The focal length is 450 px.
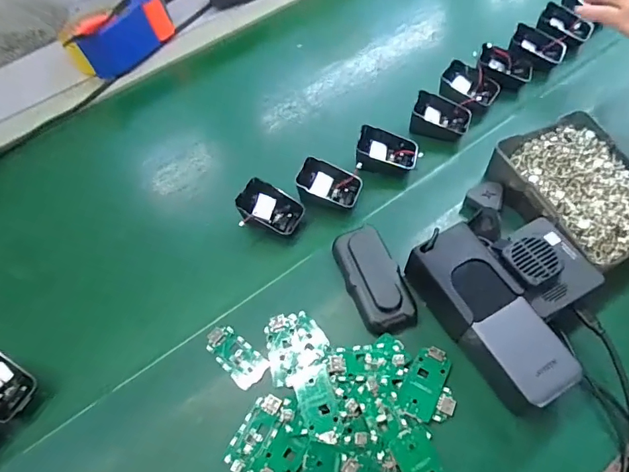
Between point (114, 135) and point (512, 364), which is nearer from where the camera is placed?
point (512, 364)

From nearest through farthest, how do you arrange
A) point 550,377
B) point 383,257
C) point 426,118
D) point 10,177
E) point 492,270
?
point 550,377, point 492,270, point 383,257, point 426,118, point 10,177

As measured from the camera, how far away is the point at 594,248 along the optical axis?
0.417 m

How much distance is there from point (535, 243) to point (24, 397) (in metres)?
0.471

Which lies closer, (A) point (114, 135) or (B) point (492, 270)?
(B) point (492, 270)

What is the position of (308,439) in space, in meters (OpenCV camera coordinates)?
(-0.005, 0.165, 0.361)

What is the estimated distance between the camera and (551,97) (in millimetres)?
580

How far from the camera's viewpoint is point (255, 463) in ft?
1.183

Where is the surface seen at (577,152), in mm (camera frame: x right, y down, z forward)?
(276, -87, 468)

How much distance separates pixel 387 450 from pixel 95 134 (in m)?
0.668

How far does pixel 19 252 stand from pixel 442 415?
67.5 centimetres

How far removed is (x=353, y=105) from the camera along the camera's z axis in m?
0.604

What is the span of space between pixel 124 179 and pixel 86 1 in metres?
0.383

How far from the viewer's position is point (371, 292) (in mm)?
414

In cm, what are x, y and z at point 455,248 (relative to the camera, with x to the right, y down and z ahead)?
(12.5, 1.1, 39.2)

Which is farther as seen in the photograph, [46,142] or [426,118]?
[46,142]

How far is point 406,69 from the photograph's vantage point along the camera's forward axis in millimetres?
628

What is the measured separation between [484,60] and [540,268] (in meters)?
0.313

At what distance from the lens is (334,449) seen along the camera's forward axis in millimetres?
353

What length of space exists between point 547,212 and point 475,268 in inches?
4.29

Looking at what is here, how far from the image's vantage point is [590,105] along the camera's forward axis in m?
0.567

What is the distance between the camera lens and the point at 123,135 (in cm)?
76.1

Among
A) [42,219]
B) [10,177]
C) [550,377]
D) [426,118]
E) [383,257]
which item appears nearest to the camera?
[550,377]
